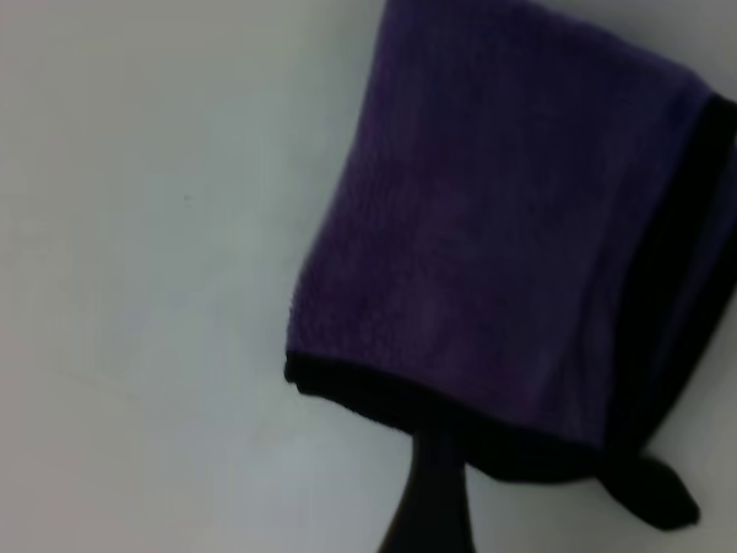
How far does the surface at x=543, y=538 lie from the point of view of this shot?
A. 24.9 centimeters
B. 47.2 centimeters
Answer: A
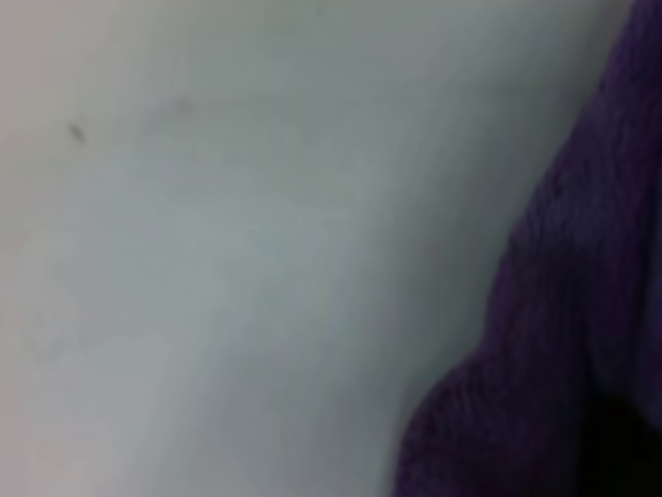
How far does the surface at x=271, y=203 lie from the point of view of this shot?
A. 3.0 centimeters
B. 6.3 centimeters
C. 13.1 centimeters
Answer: C
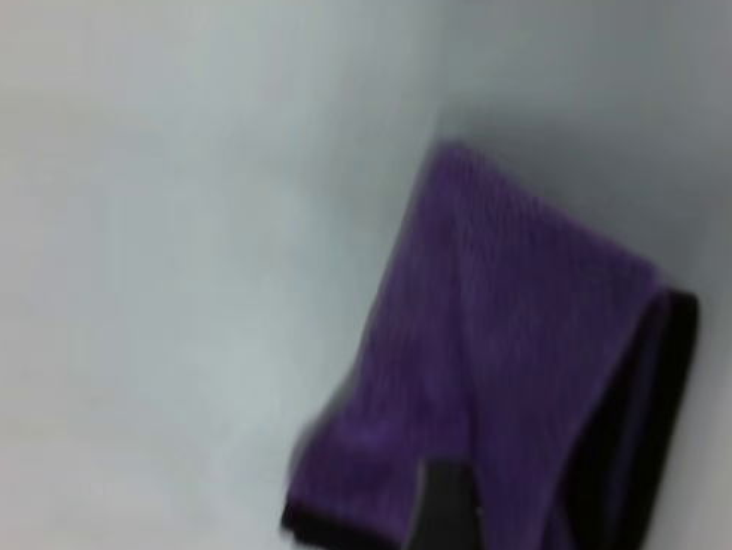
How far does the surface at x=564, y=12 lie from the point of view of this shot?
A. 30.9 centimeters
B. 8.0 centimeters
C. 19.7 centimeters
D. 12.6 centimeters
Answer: C
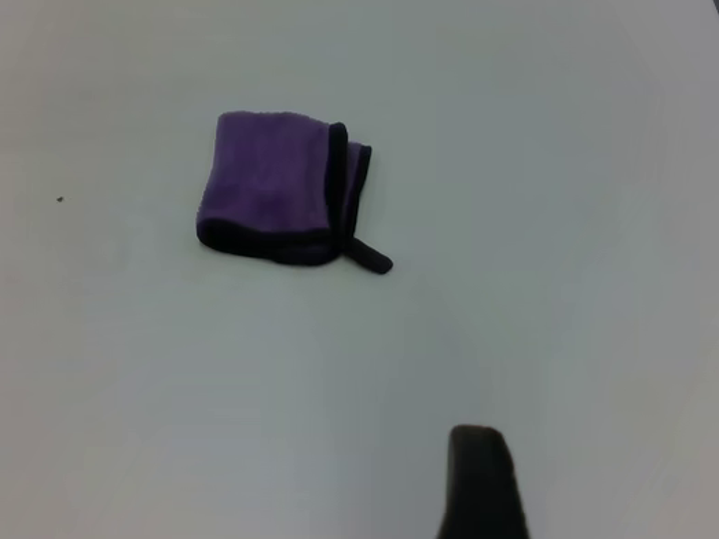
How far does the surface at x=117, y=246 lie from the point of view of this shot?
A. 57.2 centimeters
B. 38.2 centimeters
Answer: A
